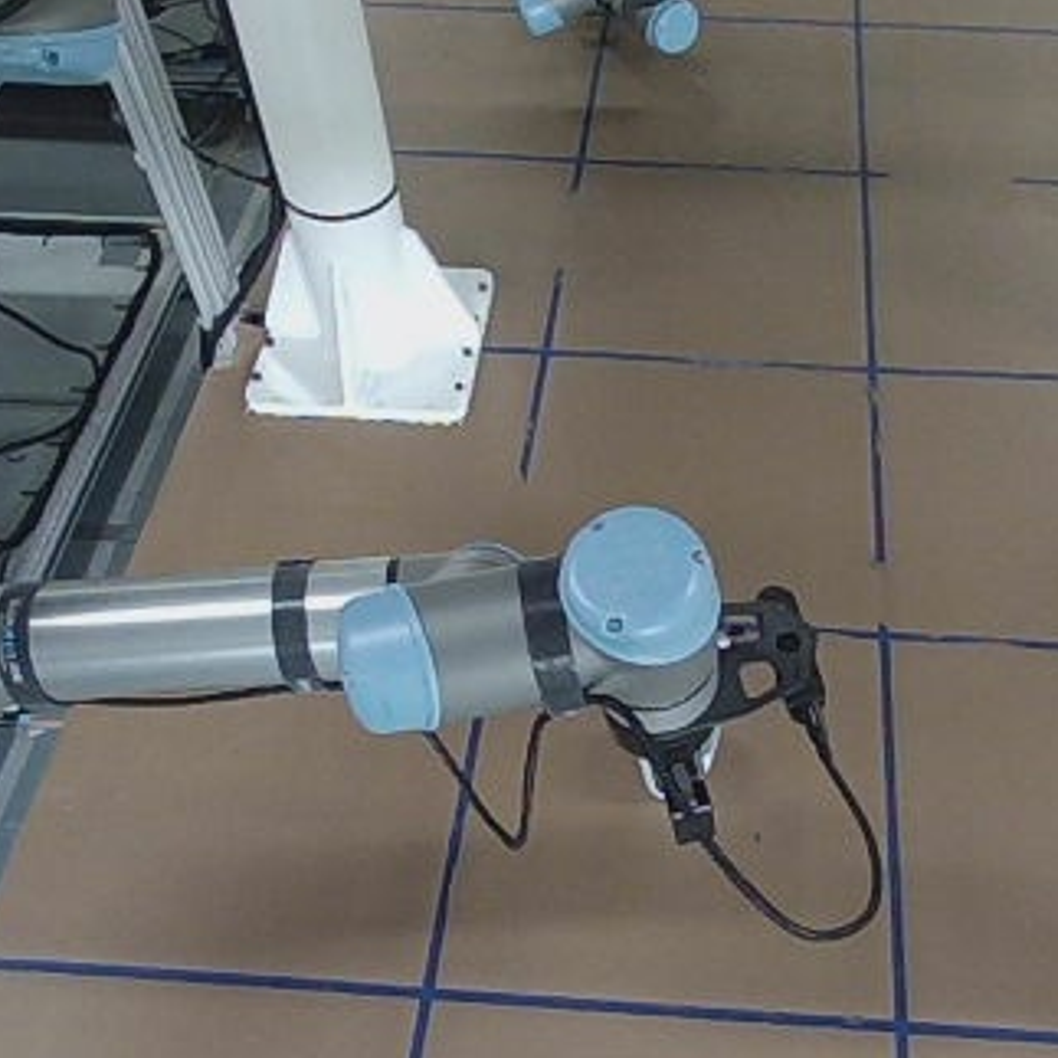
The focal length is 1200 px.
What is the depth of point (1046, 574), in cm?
128.6
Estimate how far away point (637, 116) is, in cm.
178.2
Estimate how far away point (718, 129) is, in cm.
177.2
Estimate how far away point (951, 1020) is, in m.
1.010
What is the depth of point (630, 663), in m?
0.605
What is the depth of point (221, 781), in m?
1.143
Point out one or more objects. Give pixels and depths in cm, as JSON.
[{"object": "white pedestal column", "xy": [358, 319], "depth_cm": 137.0}]
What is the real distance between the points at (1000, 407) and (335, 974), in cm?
97.6
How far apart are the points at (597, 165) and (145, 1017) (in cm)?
126.7
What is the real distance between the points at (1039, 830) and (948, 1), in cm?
152.6
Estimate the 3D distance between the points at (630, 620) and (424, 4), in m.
1.781
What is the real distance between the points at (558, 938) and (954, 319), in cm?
94.2
